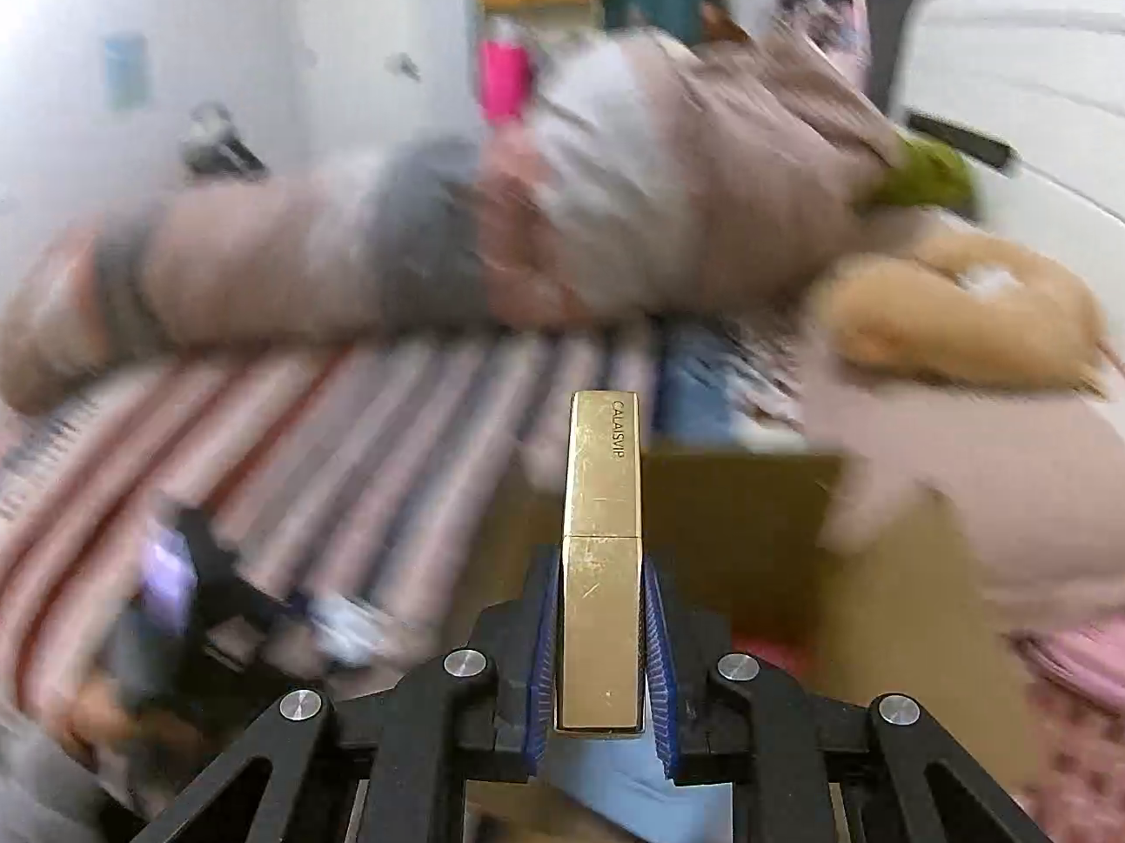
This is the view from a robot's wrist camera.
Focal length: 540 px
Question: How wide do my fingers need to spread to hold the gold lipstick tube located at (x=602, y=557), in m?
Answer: about 0.018 m

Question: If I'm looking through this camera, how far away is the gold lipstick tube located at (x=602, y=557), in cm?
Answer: about 11.9 cm

